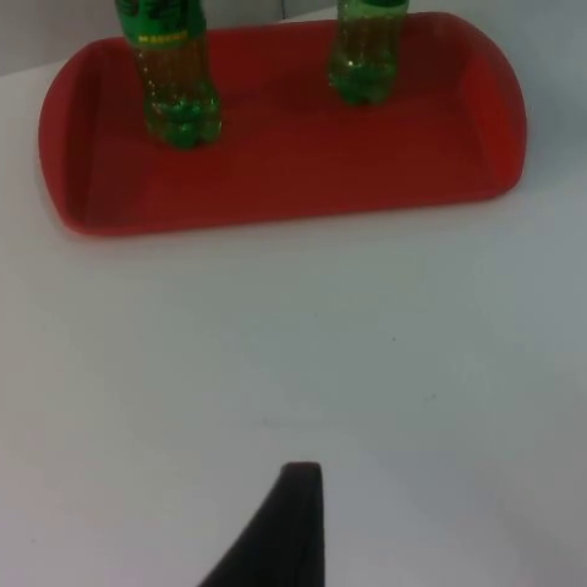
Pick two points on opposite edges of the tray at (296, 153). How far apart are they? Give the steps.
Real span ~ 38.0 cm
Edges: (39, 144), (521, 99)
Apparent span = sqrt((521 - 39)**2 + (144 - 99)**2) = 484 px
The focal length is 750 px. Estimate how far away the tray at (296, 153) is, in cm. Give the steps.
Depth = focal length * real span / apparent span = 750 * 38.0 / 484 = 58.9 cm
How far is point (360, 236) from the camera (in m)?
0.550
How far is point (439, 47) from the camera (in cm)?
69.4
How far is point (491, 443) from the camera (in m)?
0.440
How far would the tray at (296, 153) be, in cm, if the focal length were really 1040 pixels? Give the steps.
Depth = focal length * real span / apparent span = 1040 * 38.0 / 484 = 81.7 cm
